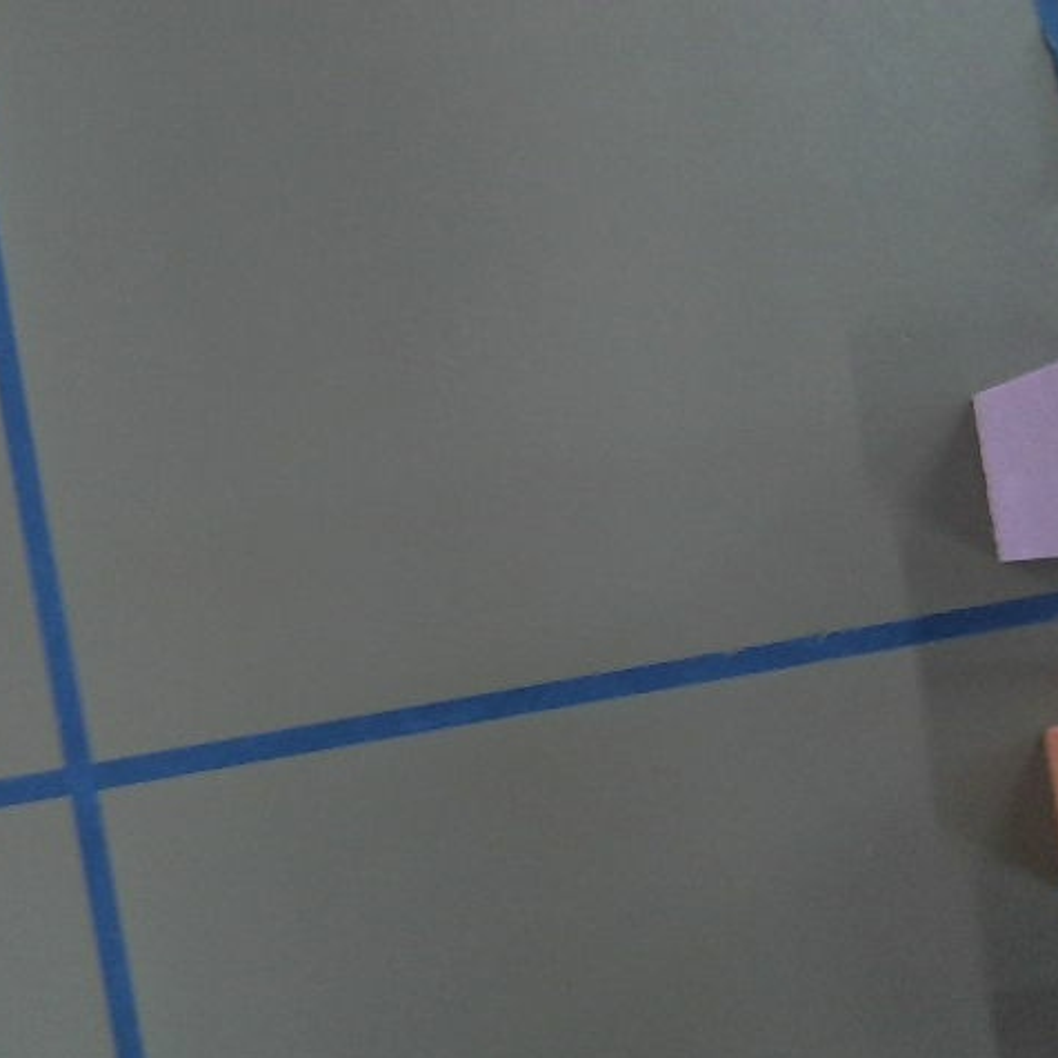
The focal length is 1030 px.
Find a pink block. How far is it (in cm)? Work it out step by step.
Pixel: (1045, 423)
Opposite edges: (1041, 370), (1057, 556)
Apparent span = sqrt((1057 - 1041)**2 + (556 - 370)**2) = 187 px
Real span ~ 5.8 cm
Distance = focal length * real span / apparent span = 1030 * 5.8 / 187 = 31.9 cm
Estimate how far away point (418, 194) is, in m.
0.368
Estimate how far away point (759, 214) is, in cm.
36.8
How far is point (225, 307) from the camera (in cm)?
36.6
